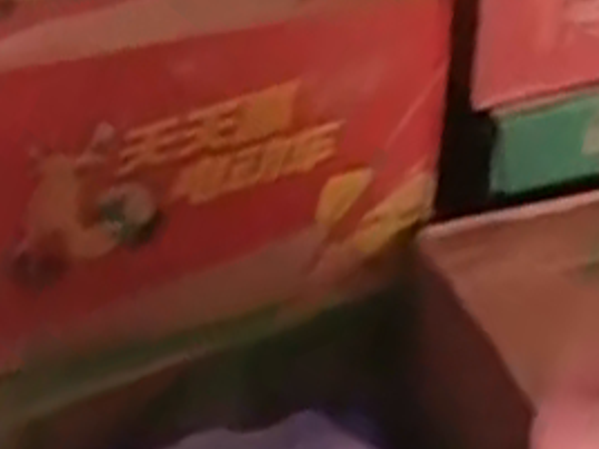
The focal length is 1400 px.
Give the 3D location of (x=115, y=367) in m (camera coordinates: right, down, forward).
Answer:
(-0.116, 0.090, 0.895)

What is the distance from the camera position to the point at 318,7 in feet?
2.74

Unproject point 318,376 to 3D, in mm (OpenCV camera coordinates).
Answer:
(13, 105, 970)

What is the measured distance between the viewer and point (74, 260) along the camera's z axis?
0.83m

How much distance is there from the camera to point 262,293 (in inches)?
36.40

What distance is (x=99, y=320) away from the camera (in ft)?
2.89

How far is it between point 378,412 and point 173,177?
0.27 metres

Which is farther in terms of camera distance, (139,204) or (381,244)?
(381,244)

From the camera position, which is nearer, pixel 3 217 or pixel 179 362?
pixel 3 217

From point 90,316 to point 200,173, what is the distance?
0.12 m

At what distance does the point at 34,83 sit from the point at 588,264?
36.5 centimetres

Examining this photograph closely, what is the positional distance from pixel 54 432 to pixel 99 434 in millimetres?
31

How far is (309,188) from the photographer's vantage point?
2.868 ft

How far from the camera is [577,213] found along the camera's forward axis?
36.95 inches

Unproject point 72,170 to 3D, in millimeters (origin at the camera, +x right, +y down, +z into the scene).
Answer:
(-126, -30, 793)

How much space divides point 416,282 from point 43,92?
0.30m

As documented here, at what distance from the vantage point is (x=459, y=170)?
3.026 feet

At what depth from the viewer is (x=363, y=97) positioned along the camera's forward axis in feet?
2.81

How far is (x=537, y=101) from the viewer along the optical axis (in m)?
1.00

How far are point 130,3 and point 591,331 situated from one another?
0.35 metres
